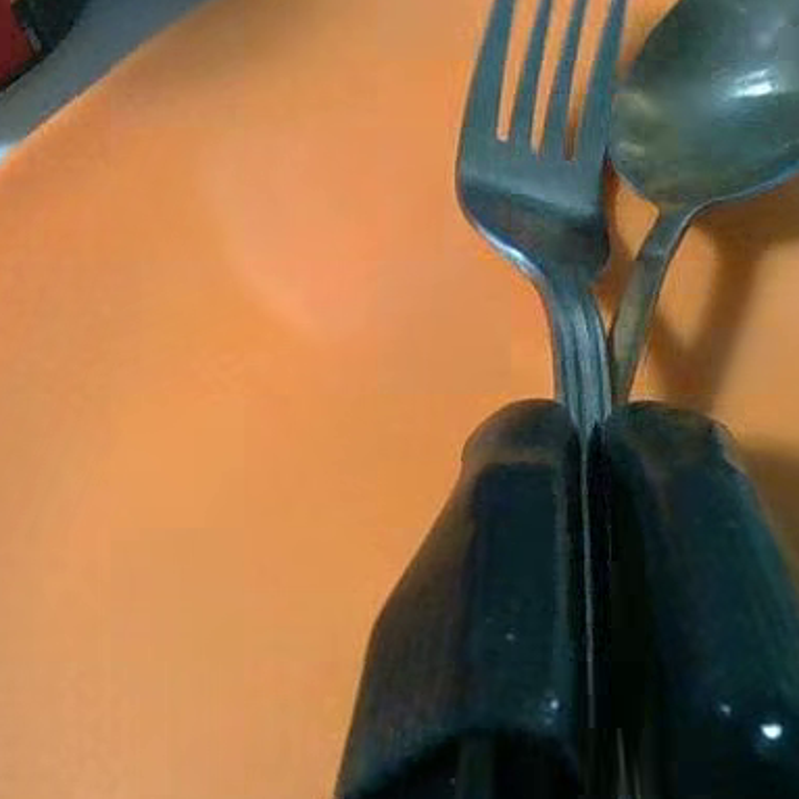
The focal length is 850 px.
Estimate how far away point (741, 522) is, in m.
0.068
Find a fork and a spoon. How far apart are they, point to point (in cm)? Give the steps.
Fork: at (533, 195), depth ≈ 13.2 cm
Spoon: at (749, 78), depth ≈ 13.7 cm
Difference across the image ≈ 4.1 cm
Depth difference = 13.7 - 13.2 = 0.5 cm
Straight-line distance = sqrt(difference across the image^2 + depth difference^2) = sqrt(4.1^2 + 0.5^2) = 4.1 cm
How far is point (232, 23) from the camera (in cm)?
15.0
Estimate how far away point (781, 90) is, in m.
0.136
